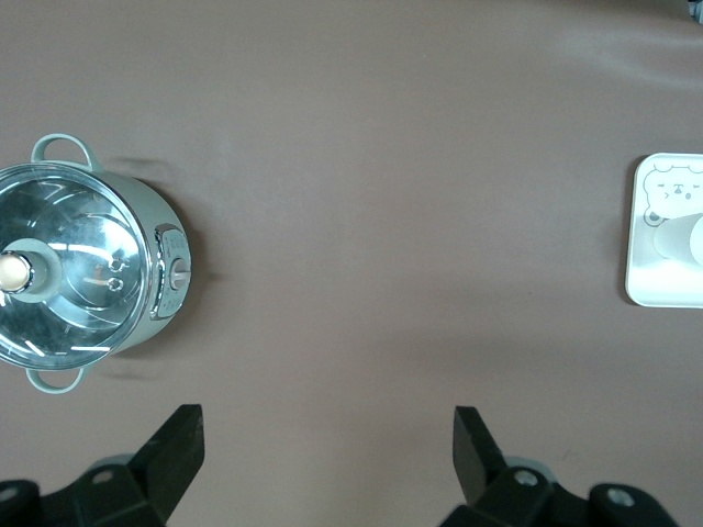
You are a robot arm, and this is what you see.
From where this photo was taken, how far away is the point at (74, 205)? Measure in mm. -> 547
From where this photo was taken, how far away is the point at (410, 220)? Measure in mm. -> 615
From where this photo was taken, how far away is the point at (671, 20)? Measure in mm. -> 594
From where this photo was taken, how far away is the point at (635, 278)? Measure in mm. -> 620
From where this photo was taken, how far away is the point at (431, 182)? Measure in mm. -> 611
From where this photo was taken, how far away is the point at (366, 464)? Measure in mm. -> 643
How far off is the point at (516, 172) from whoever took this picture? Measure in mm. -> 611
